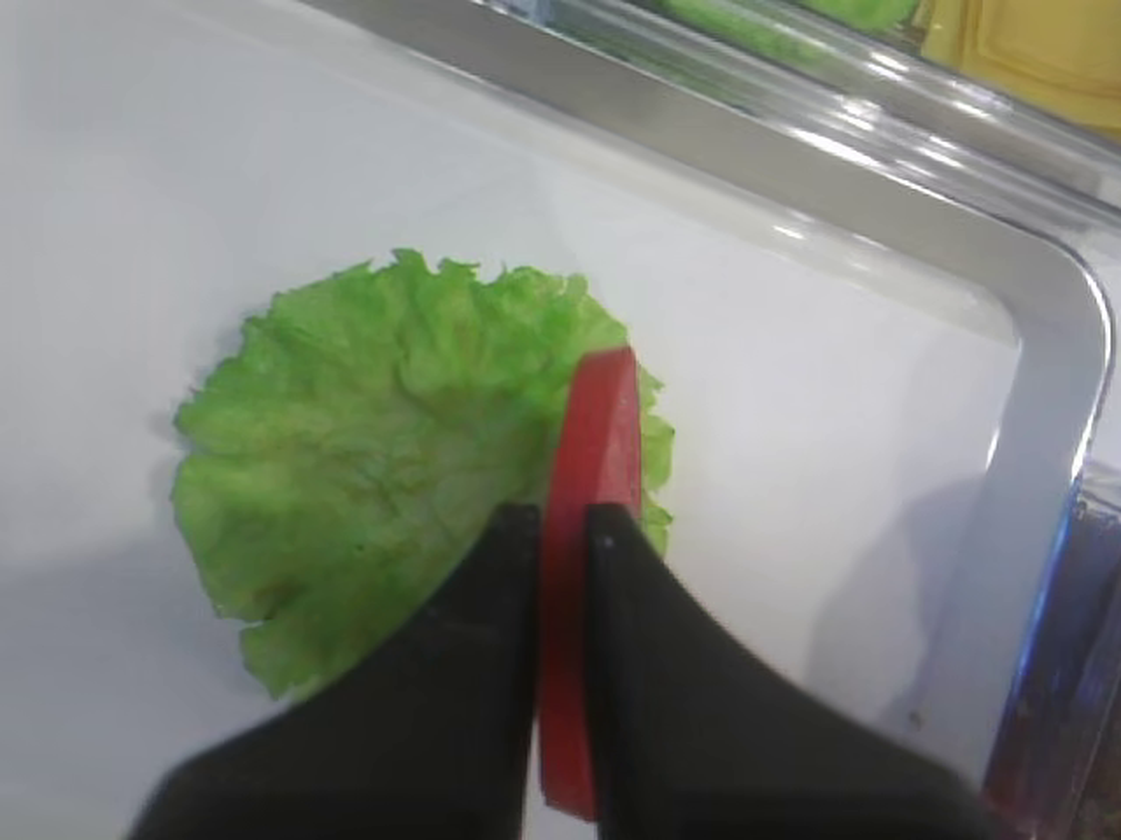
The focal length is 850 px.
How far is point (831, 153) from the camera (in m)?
0.23
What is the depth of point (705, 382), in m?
0.24
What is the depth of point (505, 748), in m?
0.07
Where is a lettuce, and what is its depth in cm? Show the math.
Location: (394, 455)
Endpoints: (201, 579), (548, 276)
Apparent size = √((548 − 201)² + (579 − 276)²) = 461 px
Real size ≈ 10.8 cm
Depth = focal length × real size / apparent size = 850 × 10.8 / 461 = 19.9 cm
